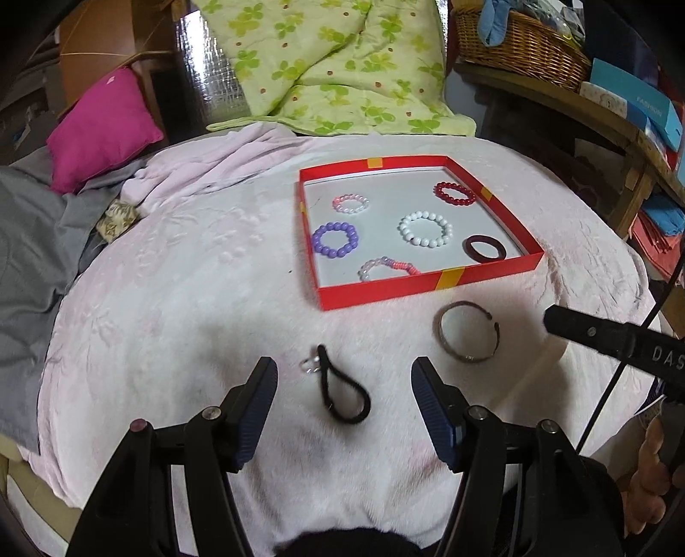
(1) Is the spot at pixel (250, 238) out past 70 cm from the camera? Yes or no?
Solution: No.
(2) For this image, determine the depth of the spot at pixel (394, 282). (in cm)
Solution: 22.7 cm.
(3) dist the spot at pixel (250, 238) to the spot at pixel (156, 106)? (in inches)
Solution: 30.8 in.
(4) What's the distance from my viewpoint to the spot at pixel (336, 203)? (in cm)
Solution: 34.6 cm.
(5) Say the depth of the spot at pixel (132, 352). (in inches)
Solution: 8.8 in.
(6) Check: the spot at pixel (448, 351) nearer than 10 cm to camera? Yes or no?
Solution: No.
